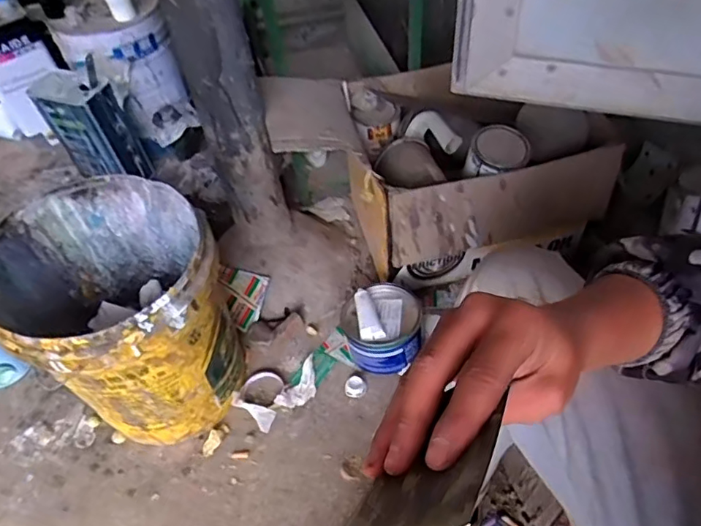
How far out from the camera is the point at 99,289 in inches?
37.64

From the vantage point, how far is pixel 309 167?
1287 millimetres

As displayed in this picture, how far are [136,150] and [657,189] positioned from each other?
3.861 ft

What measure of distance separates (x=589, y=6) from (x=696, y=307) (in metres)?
0.32

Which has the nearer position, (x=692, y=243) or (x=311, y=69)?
(x=692, y=243)

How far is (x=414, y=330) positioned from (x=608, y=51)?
0.55 m

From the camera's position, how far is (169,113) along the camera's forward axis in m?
1.40

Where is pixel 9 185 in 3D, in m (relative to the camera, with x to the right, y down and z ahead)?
(-0.869, -0.187, 1.433)

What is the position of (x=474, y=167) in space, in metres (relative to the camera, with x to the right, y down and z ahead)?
(0.224, -0.164, 0.939)

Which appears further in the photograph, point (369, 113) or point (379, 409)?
point (369, 113)

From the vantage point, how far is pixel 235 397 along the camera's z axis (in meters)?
0.94

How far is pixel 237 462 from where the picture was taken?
884mm

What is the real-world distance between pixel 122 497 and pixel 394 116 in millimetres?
853

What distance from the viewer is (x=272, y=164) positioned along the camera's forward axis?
979 millimetres

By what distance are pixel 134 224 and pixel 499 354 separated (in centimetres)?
80.0

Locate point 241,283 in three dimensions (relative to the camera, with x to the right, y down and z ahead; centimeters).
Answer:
(-21.7, 4.8, 107.4)

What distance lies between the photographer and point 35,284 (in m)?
0.84

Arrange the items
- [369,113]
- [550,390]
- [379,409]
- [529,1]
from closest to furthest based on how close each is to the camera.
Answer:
1. [550,390]
2. [529,1]
3. [379,409]
4. [369,113]

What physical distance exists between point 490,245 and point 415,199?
0.22 m

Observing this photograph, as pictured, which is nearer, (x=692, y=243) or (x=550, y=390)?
(x=550, y=390)

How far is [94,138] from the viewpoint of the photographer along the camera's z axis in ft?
4.15

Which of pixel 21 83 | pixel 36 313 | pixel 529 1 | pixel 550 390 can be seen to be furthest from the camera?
pixel 21 83

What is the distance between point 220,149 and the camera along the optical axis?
0.93 m
